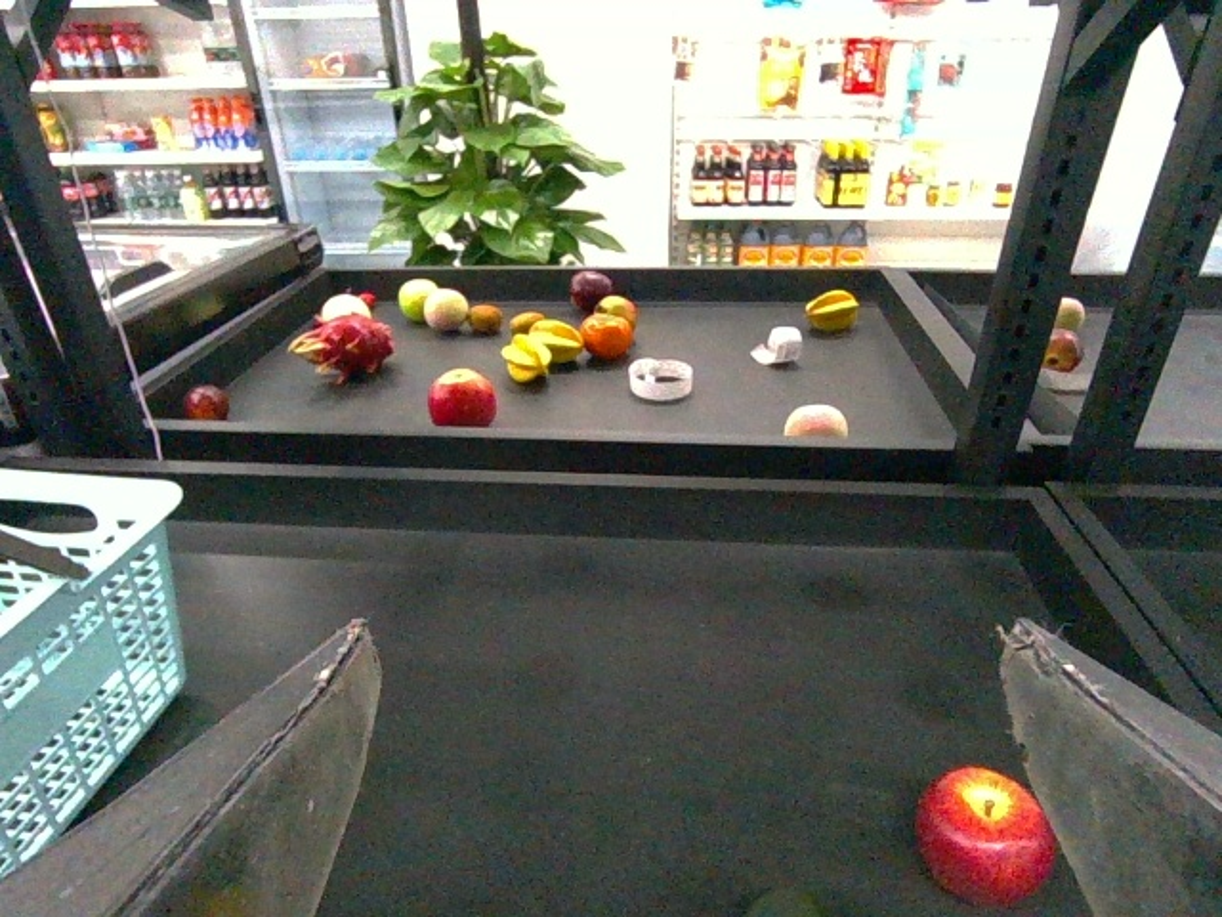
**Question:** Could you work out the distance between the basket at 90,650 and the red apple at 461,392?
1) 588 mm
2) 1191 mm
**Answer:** 1) 588 mm

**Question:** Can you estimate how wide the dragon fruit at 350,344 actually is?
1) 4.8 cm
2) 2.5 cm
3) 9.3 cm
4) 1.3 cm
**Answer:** 3) 9.3 cm

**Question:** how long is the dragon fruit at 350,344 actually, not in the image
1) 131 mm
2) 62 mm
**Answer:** 1) 131 mm

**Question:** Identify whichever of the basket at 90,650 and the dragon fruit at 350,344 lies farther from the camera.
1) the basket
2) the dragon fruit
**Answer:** 2) the dragon fruit

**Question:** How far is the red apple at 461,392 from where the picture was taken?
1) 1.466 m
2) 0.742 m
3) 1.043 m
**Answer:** 3) 1.043 m

